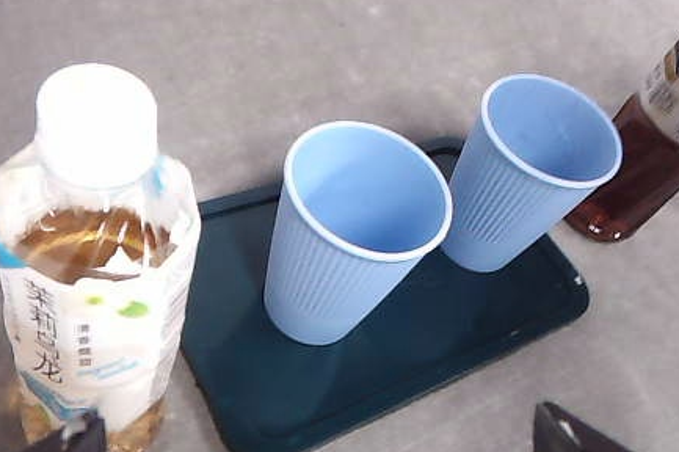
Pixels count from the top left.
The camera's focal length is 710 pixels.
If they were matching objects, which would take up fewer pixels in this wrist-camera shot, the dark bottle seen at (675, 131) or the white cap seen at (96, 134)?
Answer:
the dark bottle
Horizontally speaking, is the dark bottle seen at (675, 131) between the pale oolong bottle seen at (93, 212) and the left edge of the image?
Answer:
no
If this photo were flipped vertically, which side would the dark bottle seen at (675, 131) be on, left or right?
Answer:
right
